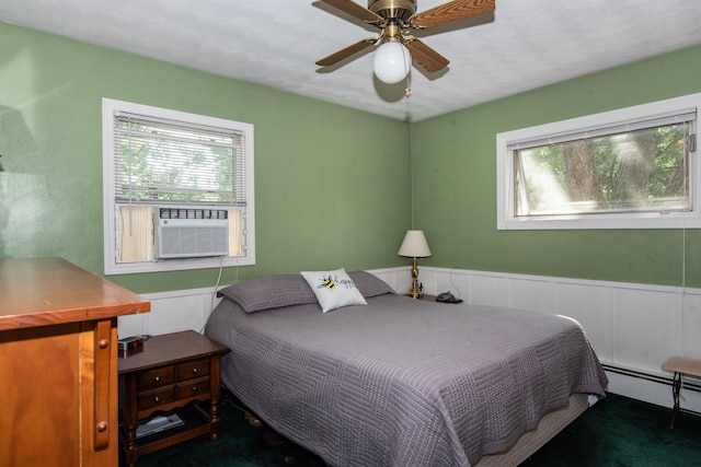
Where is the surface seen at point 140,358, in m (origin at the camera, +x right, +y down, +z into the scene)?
(-1.18, 0.70, 2.28)

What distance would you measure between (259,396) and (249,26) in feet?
7.08

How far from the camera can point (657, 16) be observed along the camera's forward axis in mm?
2342

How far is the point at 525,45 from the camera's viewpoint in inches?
106

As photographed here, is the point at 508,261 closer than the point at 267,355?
No

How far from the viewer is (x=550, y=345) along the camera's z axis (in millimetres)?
2203

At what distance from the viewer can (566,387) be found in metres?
2.20

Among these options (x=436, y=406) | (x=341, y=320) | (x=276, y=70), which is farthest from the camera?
(x=276, y=70)

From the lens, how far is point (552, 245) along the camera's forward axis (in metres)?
3.44

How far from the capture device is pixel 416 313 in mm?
2816

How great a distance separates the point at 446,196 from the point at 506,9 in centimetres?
218

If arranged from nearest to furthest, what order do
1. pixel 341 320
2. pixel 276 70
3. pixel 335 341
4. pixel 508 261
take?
pixel 335 341, pixel 341 320, pixel 276 70, pixel 508 261

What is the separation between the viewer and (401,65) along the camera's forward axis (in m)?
1.75

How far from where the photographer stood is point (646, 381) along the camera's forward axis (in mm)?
2924

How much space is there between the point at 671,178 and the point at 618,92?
74 centimetres

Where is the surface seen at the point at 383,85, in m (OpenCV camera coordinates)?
(0.28, -1.26, 3.46)

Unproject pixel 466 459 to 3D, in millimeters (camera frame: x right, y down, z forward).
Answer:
(424, 831, 1490)

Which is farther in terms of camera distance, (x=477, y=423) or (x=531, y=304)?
(x=531, y=304)

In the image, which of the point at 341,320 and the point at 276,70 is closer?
the point at 341,320

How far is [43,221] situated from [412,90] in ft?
9.39

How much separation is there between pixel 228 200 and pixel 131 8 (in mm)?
1427

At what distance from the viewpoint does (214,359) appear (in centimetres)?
242

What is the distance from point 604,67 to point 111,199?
3649 millimetres
